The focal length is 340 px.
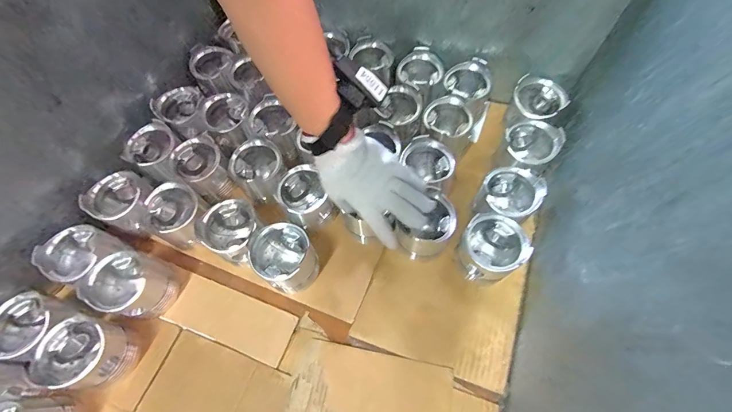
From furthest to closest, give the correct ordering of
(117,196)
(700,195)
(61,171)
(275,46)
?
1. (117,196)
2. (61,171)
3. (275,46)
4. (700,195)

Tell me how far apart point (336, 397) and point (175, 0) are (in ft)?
2.234

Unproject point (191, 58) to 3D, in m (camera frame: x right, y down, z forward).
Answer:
(-0.329, -0.279, 0.638)

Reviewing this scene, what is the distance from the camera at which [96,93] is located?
51.3 centimetres

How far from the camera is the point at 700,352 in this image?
19.2 cm

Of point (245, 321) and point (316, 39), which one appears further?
point (245, 321)

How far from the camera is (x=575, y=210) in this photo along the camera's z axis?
0.439 meters

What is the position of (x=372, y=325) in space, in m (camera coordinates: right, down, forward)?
(0.010, 0.176, 0.496)

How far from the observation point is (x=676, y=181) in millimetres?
263

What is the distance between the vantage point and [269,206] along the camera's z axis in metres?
0.591

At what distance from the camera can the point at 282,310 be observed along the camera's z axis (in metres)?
0.517

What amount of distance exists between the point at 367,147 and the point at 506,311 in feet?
1.022

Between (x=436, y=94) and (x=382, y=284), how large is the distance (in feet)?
1.132

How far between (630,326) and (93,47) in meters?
0.709

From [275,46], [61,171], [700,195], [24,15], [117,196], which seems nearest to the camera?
[700,195]

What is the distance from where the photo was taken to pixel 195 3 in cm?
61.5

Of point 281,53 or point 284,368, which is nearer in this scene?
point 281,53

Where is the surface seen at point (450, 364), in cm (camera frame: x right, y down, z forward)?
(11.6, 21.9, 46.8)

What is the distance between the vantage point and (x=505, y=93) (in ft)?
2.014

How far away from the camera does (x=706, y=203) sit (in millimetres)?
227

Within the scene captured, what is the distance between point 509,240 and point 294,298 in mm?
334

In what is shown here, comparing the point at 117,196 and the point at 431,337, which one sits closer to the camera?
the point at 431,337

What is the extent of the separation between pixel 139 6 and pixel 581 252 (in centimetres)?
70.7
